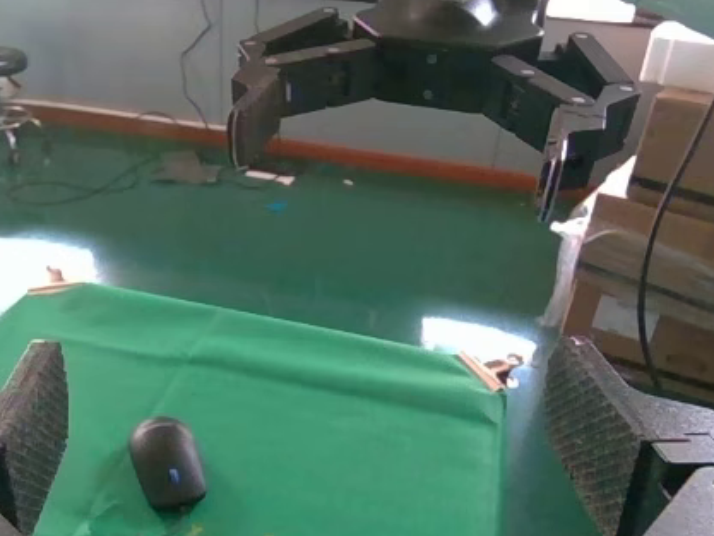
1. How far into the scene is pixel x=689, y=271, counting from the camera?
191 cm.
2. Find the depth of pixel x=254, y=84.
30 cm.
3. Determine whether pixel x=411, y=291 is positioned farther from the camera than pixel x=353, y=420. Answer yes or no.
Yes.
